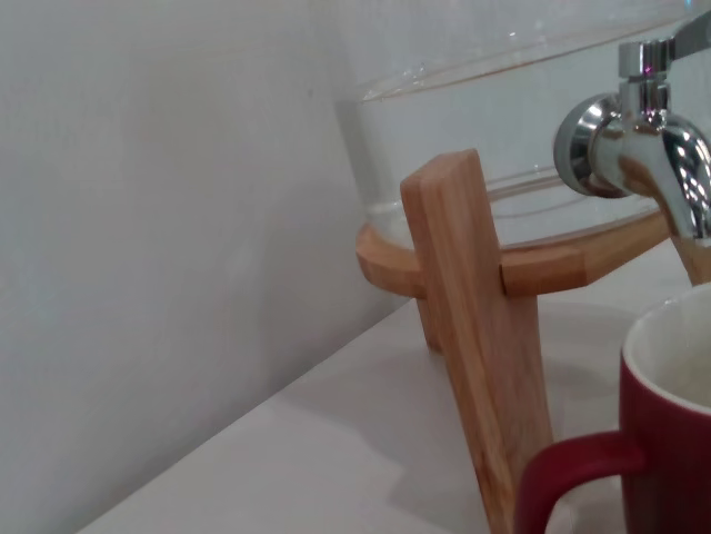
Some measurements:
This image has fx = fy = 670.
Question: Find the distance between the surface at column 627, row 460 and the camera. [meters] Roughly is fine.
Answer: About 0.17 m.

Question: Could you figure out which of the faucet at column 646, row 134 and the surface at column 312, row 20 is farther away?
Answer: The surface at column 312, row 20 is further.

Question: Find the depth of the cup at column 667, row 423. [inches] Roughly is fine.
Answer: It's about 6 in away.

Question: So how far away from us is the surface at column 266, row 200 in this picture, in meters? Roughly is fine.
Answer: About 0.41 m from the camera.

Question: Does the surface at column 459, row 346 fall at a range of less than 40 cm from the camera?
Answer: Yes.

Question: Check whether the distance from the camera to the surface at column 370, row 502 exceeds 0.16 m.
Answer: Yes.

